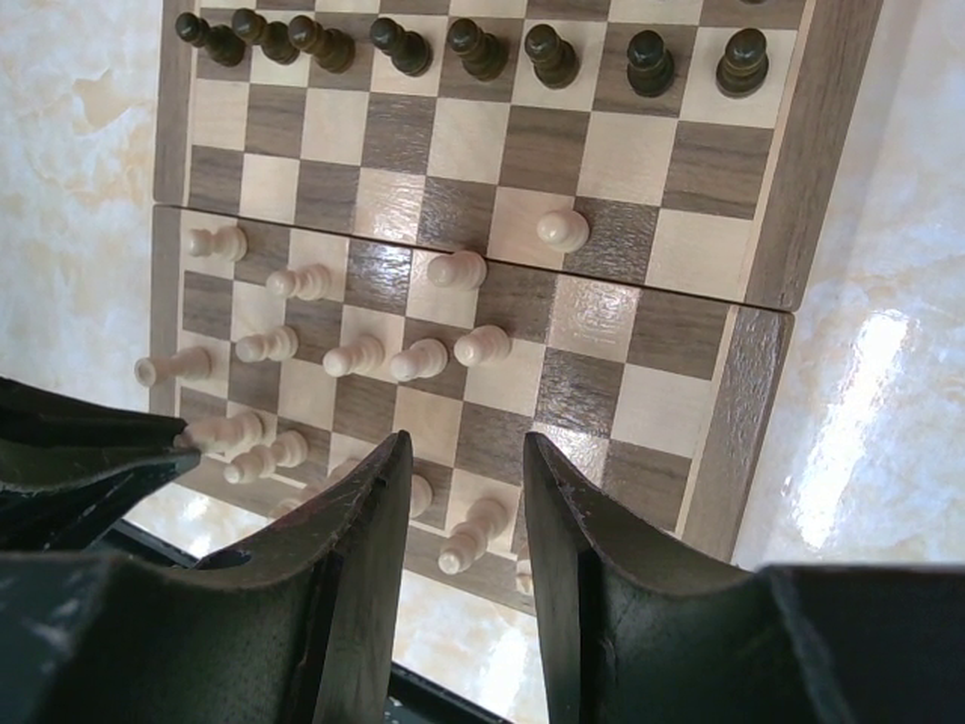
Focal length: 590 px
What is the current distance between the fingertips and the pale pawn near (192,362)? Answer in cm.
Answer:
roughly 19.3 centimetres
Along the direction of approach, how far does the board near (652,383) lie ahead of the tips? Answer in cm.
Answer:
About 5.4 centimetres along the axis.
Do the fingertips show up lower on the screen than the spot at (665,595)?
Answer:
No.
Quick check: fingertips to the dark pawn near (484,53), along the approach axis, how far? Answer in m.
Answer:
The dark pawn near (484,53) is 0.136 metres ahead.
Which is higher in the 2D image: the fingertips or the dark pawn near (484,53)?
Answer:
In the 2D image, the dark pawn near (484,53) appears higher than the fingertips.
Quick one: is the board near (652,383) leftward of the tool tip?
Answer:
no
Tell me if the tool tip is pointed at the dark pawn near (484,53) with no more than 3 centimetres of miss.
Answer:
no
